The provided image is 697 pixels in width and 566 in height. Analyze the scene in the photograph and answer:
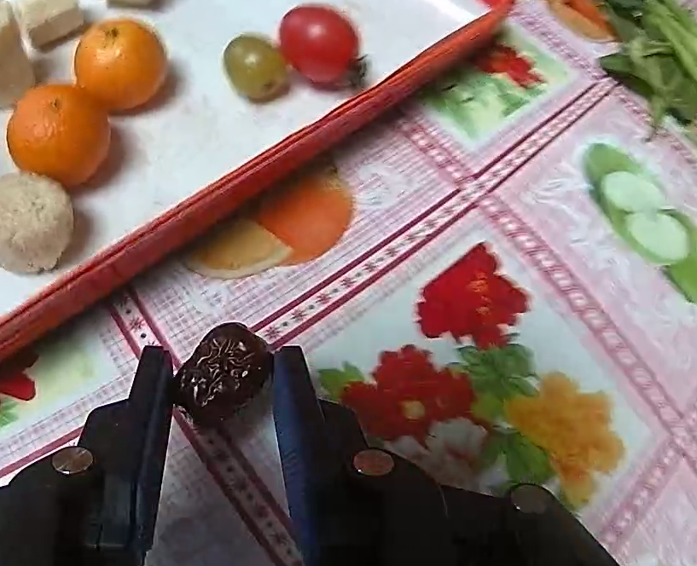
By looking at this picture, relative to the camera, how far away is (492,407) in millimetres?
151

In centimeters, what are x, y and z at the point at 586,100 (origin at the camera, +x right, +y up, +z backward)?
(12.0, 8.2, -22.5)

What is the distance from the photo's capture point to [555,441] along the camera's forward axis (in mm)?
149

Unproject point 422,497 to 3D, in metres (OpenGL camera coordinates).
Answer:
(0.013, -0.033, -0.076)

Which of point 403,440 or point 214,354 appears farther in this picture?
point 403,440

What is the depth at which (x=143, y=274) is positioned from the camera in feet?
0.495

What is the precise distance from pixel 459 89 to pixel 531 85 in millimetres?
41

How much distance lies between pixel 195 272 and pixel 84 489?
94 millimetres

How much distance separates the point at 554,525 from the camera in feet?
0.231

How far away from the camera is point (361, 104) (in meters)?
0.160

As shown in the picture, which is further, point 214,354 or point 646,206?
point 646,206

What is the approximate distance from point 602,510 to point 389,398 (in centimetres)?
8.2

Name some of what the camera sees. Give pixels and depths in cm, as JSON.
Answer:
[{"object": "desk", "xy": [519, 205], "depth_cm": 18.7}]

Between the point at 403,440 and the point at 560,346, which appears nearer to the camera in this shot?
the point at 403,440

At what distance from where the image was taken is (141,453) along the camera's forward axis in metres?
0.079

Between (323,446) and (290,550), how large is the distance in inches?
2.25

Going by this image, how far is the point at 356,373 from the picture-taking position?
14.9cm

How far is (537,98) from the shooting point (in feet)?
0.716
